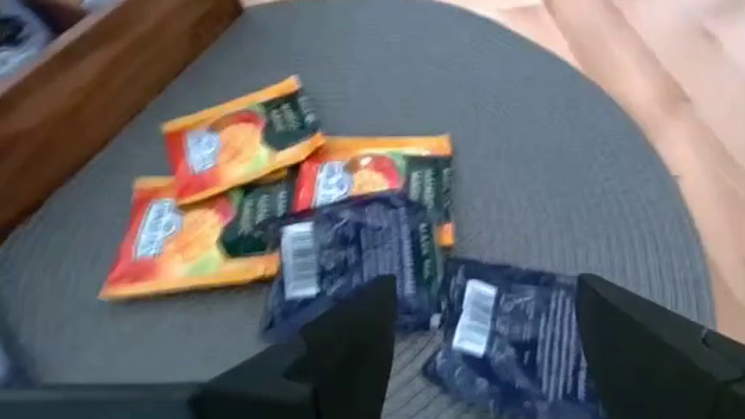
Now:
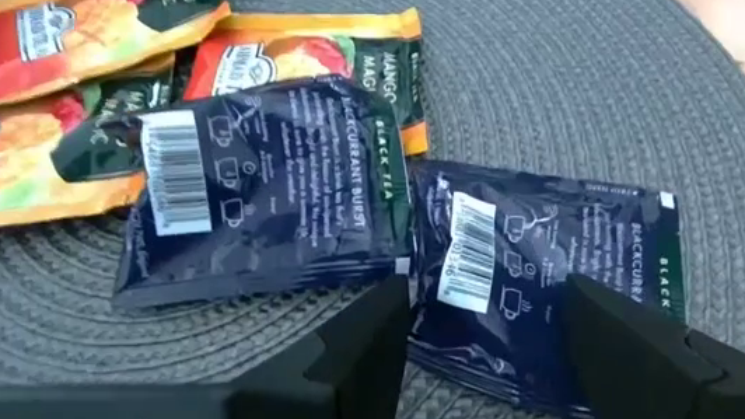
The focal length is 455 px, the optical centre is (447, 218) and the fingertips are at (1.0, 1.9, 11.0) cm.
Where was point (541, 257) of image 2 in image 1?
[523, 322]
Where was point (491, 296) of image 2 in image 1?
[487, 344]
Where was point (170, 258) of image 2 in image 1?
[293, 313]
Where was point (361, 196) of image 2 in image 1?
[411, 275]
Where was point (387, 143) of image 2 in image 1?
[427, 240]
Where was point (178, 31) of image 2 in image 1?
[289, 152]
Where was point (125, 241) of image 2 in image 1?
[266, 301]
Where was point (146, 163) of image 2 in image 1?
[283, 253]
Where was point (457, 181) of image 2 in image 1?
[471, 271]
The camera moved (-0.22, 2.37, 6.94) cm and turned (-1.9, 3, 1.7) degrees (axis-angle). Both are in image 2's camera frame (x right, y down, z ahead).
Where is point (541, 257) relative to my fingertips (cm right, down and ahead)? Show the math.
In image 1: (523, 322)
Lens distortion: small
With the camera's turn undone = (523, 322) rotated by (1.9, -3, -1.7) degrees = (501, 304)
Shift in y = 304 - 257 = 47 px
Pixels from centre = 304 - 218 = 86 px
Depth = (focal length · move down - pixels from centre · move ahead) / shift = (455 · 2.37 - 86 · 6.94) / 47 = (1078.35 - 596.84) / 47 = 481.51 / 47 = 10.2 cm
Right of the camera = (x - centre x) · depth / focal length = (541 - 447) · 10.2 / 455 = 2.1 cm
Down from the camera = (y - centre y) · depth / focal length = (257 - 218) · 10.2 / 455 = 0.9 cm
From the fingertips = (right, down, depth) - fingertips = (2.1, 0.9, 10.2) - (1.0, 1.9, 11.0) = (1.1, -1.0, -0.8) cm
Between the fingers? maybe
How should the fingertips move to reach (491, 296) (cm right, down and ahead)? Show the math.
In image 1: (487, 344)
Lens distortion: small
With the camera's turn undone = (487, 344) rotated by (1.9, -3, -1.7) degrees = (466, 327)
Shift in y = 327 - 296 = 31 px
Pixels from centre = 327 - 218 = 109 px
Depth = (focal length · move down - pixels from centre · move ahead) / shift = (455 · 2.37 - 109 · 6.94) / 31 = (1078.35 - 756.46) / 31 = 321.89 / 31 = 10.4 cm
Right of the camera = (x - centre x) · depth / focal length = (491 - 447) · 10.4 / 455 = 1.0 cm
Down from the camera = (y - centre y) · depth / focal length = (296 - 218) · 10.4 / 455 = 1.8 cm
From the fingertips = (right, down, depth) - fingertips = (1.0, 1.8, 10.4) - (1.0, 1.9, 11.0) = (0.0, -0.1, -0.6) cm
Between the fingers? yes
